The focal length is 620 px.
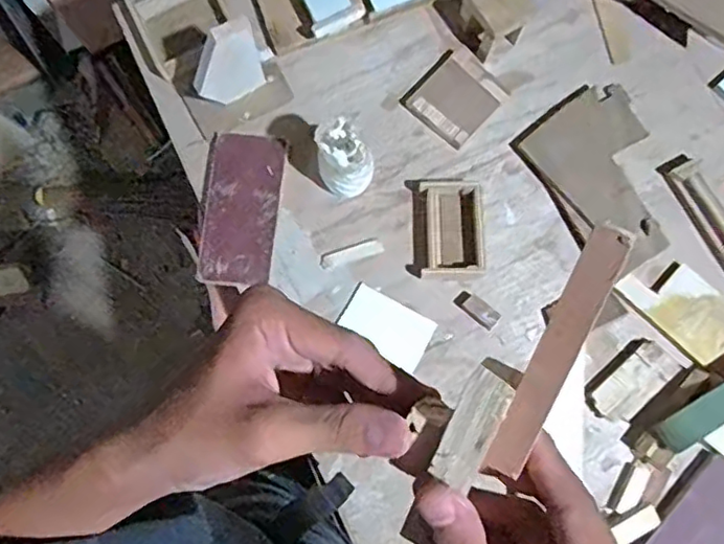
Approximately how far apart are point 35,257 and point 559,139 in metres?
1.35

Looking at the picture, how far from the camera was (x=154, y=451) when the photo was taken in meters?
0.26

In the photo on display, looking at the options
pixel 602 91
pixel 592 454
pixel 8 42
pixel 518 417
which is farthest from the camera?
pixel 8 42

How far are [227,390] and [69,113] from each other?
1561 millimetres

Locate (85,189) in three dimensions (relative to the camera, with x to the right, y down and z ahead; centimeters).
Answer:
(-70.7, -21.0, 158.9)

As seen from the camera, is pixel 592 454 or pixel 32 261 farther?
pixel 32 261

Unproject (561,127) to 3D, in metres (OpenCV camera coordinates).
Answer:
(0.242, -0.176, 0.756)

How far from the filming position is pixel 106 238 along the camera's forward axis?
1571 millimetres

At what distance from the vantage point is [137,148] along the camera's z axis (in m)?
1.58

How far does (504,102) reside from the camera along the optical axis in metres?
0.80

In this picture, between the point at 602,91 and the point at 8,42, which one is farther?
the point at 8,42

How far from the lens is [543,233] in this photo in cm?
77.4

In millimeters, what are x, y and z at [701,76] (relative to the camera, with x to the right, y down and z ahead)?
(438, -252, 802)

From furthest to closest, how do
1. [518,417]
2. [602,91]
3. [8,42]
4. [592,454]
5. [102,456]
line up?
[8,42] > [602,91] > [592,454] > [102,456] > [518,417]

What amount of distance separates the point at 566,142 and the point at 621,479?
15.62 inches

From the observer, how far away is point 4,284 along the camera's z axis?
151.6 cm

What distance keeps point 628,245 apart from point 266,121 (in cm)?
65.5

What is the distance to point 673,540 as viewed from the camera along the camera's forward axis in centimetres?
68.5

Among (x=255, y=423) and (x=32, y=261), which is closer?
(x=255, y=423)

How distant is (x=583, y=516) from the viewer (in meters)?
0.25

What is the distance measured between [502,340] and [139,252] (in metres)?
1.11

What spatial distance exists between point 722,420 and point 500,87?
47.2 centimetres

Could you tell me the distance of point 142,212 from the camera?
1575 millimetres
